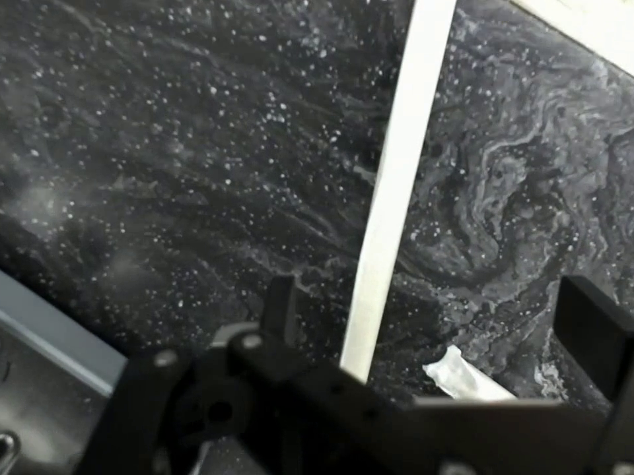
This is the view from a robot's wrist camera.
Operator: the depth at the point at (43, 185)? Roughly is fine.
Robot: 20 cm
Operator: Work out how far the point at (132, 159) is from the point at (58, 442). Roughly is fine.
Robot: 12 cm
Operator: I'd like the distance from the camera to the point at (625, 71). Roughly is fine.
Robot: 18 cm
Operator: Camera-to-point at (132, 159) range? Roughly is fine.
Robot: 19 cm
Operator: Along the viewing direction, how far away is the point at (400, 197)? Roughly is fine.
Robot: 19 cm
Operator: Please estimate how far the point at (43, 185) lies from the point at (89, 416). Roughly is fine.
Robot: 9 cm
